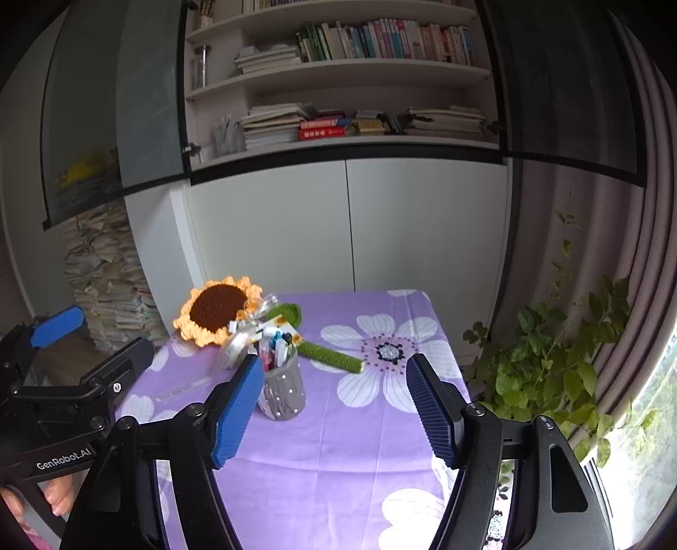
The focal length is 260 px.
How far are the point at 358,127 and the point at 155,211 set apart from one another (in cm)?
71.4

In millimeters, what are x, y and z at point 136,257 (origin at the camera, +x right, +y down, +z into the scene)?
(-842, -134, 855)

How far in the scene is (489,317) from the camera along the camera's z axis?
907 millimetres

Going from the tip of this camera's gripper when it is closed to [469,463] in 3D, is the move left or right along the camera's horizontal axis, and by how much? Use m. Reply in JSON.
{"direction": "right", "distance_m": 0.034}

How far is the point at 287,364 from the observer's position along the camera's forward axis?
29.6 cm

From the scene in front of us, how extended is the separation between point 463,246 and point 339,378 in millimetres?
629

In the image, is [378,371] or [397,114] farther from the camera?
[397,114]

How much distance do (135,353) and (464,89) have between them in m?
1.211

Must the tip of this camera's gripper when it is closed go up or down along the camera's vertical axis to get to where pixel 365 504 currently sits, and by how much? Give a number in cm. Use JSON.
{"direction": "down", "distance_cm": 19.9}

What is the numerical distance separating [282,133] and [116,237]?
0.852m

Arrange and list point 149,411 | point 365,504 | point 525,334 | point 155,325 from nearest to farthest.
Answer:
point 365,504 → point 149,411 → point 525,334 → point 155,325

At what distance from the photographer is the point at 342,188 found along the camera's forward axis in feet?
2.352

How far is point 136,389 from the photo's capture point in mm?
365

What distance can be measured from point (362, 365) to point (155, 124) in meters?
0.849

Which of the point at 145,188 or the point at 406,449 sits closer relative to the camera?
the point at 406,449

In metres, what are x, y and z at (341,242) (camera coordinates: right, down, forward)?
(0.017, -0.145, 0.796)

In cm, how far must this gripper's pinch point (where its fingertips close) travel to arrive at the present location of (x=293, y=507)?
23.0

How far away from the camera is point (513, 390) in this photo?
16.86 inches

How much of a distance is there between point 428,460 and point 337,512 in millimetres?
125

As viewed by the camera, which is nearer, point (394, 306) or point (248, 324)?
point (248, 324)

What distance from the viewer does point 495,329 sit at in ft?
3.124

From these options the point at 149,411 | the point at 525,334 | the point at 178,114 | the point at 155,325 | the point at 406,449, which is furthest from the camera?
the point at 155,325

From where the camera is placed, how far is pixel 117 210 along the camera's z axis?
2.504ft

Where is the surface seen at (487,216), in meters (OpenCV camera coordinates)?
(0.491, -0.237, 0.724)

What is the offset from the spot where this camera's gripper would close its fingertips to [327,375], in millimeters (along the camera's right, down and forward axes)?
(-15, 102, 277)

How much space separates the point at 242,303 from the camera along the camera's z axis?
521mm

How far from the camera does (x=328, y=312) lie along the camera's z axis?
0.569 metres
